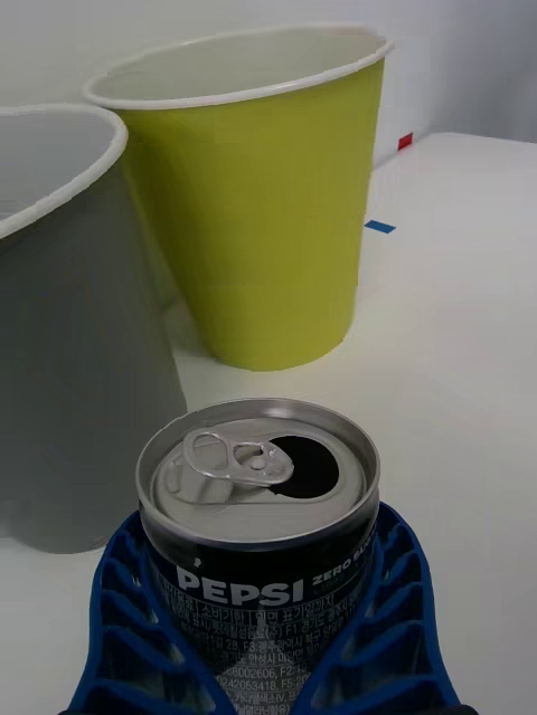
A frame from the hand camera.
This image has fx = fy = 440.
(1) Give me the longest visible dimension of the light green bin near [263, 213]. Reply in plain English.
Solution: I'd put the light green bin near [263, 213] at 261 mm.
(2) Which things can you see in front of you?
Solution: I see a drink can, a yellow-green bin, a gray bin, blue gripper fingers, and small red and blue marks on a white surface.
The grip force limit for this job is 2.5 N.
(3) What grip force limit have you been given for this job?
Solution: My grip force limit for this job is 2.5 N.
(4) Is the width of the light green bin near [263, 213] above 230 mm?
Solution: nope
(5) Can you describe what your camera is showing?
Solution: My blue gripper fingers are around an opened black Pepsi can, with two bins standing nearby on a white surface.
